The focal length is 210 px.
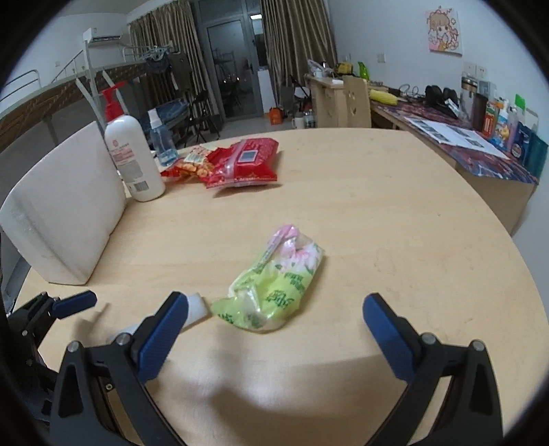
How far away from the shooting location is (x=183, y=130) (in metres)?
2.82

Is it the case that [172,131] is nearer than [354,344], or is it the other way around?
[354,344]

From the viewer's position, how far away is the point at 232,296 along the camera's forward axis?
5.92 inches

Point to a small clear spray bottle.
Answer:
(161, 140)

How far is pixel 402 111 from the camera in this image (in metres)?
0.55

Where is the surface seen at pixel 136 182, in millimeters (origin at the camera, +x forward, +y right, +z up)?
(266, -213, 78)

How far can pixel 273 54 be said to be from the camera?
2.34m

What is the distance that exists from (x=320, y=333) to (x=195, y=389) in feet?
0.32

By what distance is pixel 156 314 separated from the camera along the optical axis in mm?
82

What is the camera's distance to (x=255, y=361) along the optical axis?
4.84 inches

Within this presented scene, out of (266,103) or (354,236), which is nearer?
(354,236)

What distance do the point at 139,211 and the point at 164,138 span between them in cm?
18.4

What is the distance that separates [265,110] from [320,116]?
1.49 m

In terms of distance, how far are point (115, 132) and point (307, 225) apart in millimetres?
287

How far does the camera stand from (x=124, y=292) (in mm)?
173

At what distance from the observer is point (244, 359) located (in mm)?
124

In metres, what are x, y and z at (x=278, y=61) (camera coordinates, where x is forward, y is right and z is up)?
(2.409, 0.048, 2.608)

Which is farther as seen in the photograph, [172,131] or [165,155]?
[172,131]
